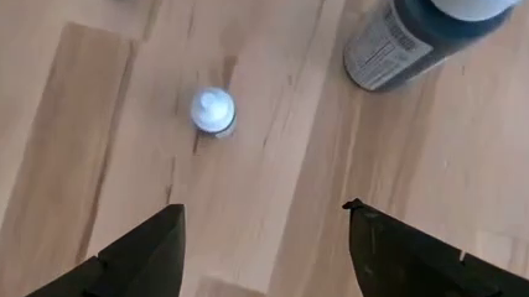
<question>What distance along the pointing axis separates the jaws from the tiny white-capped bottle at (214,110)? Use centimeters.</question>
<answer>6.1</answer>
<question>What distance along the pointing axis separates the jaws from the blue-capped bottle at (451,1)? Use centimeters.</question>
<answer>2.3</answer>
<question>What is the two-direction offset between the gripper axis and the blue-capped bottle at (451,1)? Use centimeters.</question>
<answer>right: 5.0; up: 5.5</answer>
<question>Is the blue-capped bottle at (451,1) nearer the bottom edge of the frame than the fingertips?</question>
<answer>No.</answer>
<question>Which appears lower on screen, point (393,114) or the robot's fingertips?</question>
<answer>The robot's fingertips.</answer>
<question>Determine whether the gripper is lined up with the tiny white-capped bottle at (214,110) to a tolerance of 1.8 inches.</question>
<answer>Yes.</answer>
